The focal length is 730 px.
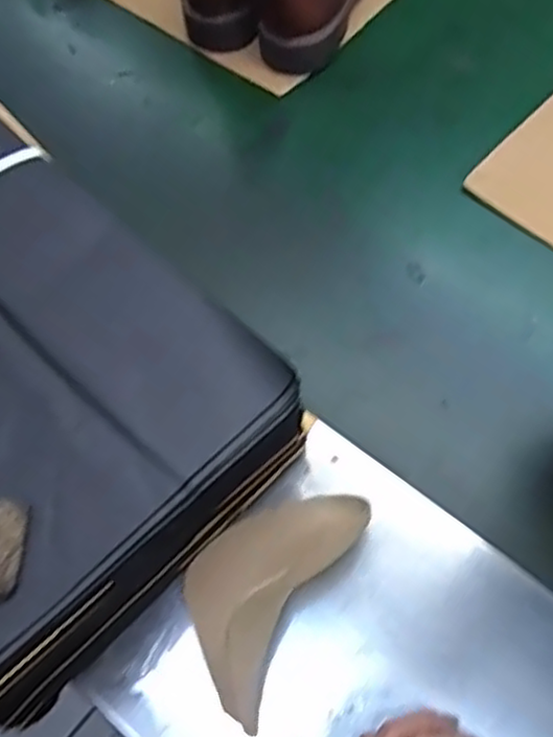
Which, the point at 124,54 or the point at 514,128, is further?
the point at 124,54

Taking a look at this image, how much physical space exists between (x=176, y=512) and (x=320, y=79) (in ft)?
1.622

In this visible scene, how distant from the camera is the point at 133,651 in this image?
1.542 ft

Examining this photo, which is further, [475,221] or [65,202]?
[475,221]

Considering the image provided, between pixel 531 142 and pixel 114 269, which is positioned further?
pixel 531 142

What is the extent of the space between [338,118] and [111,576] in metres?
0.483

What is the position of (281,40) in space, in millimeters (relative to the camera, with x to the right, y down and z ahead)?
(5, -303, 673)

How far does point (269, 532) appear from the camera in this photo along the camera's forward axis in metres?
0.482

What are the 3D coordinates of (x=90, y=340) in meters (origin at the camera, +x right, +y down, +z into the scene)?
(-0.107, -0.016, 0.424)

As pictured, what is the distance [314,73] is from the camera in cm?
71.4

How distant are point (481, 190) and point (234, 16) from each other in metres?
0.287

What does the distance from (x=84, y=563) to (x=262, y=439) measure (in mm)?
109

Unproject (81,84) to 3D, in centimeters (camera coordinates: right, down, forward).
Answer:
(-18.5, -27.0, 69.9)

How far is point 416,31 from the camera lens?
73.0cm

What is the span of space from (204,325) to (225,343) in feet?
0.054

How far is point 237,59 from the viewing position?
715mm

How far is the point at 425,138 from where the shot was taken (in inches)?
25.97

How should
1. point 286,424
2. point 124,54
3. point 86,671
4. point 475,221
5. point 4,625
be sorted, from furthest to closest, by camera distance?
1. point 124,54
2. point 475,221
3. point 86,671
4. point 286,424
5. point 4,625

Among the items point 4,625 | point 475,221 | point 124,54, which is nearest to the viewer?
point 4,625

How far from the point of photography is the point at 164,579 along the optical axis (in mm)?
463

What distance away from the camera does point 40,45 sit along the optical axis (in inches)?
28.74

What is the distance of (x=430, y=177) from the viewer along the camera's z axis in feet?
2.096

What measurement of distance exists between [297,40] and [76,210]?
0.346 meters
